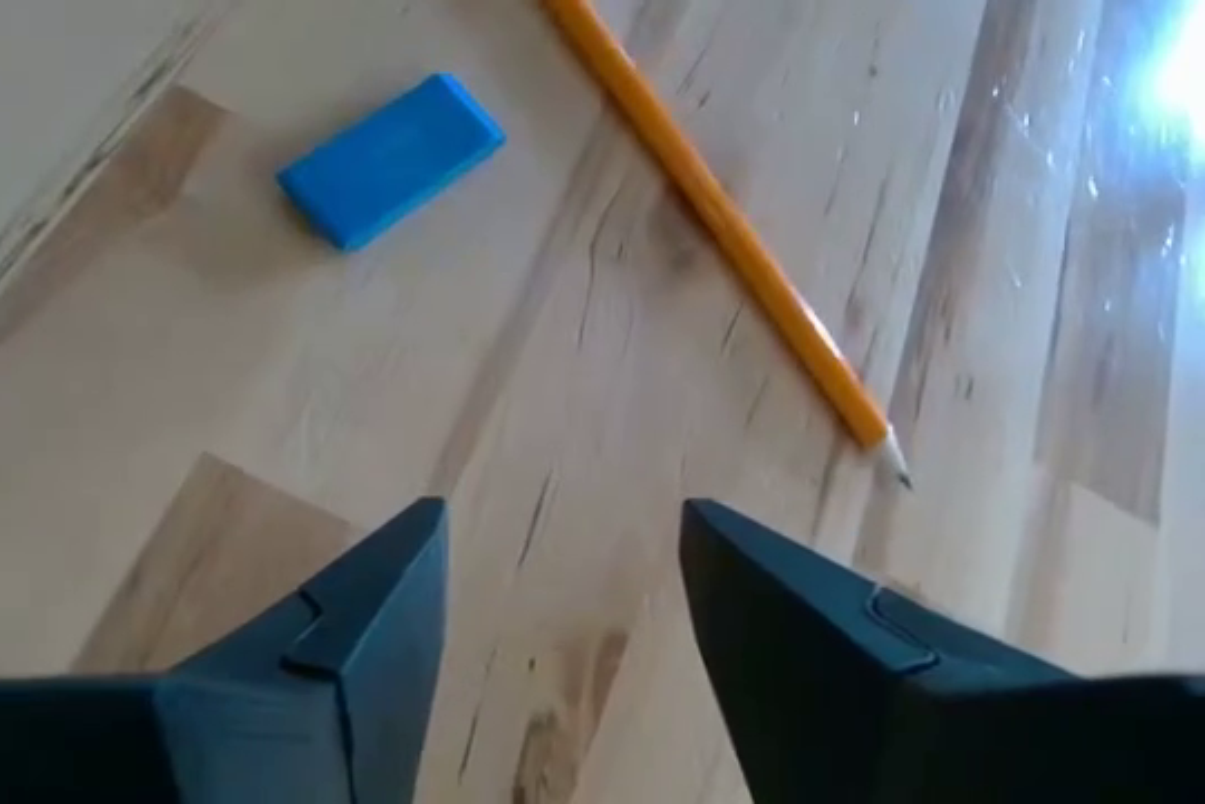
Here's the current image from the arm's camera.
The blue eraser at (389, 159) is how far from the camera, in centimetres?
About 14.5 centimetres.
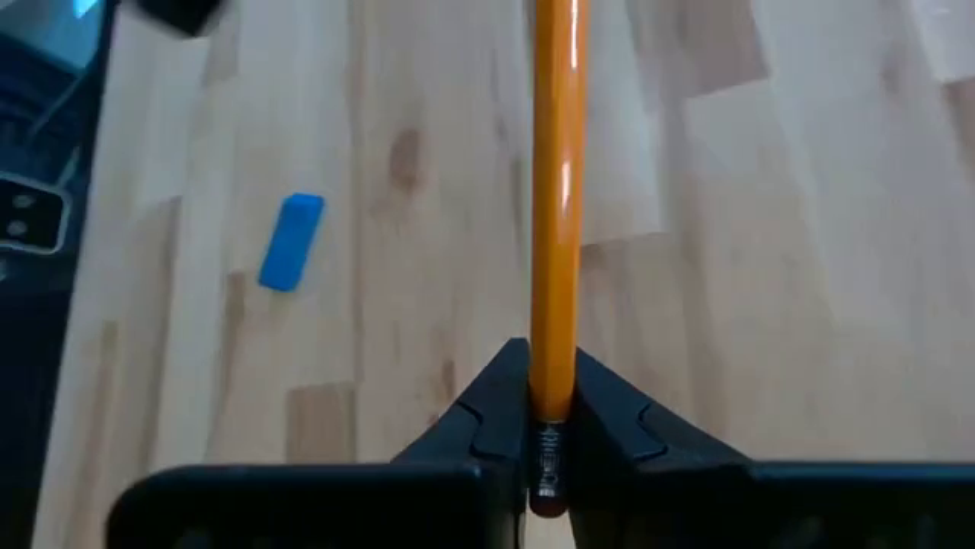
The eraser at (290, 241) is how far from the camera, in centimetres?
About 23.9 centimetres.
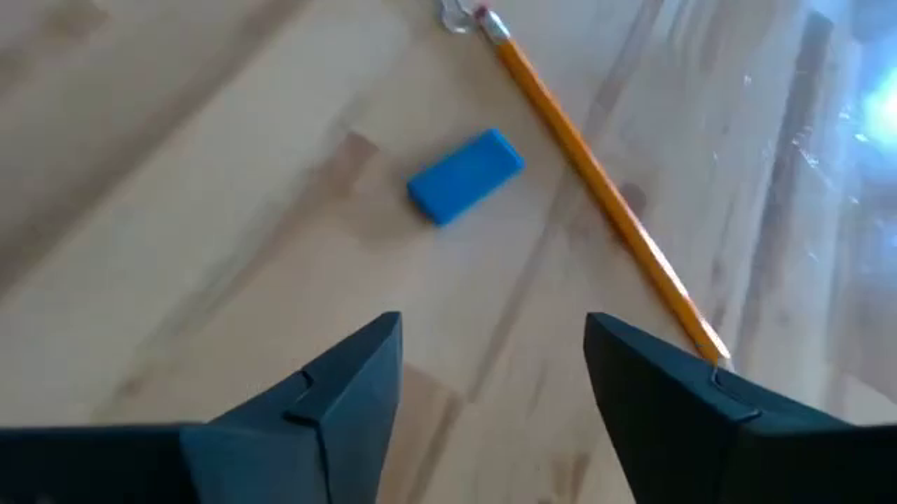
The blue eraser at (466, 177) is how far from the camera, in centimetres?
About 16.6 centimetres.
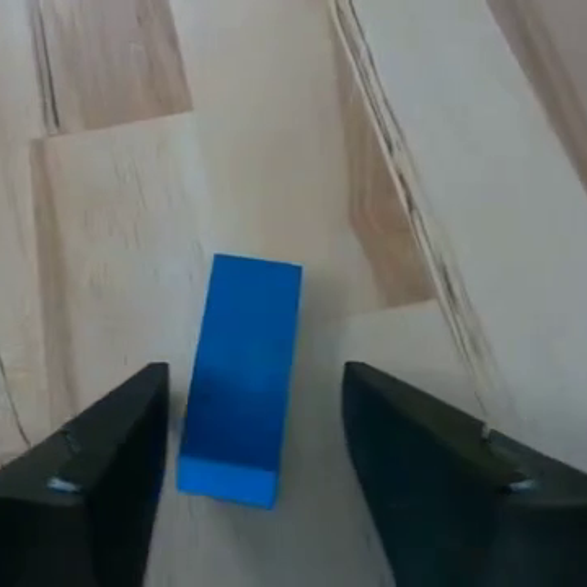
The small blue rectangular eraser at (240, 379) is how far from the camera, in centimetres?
About 9.5 centimetres.
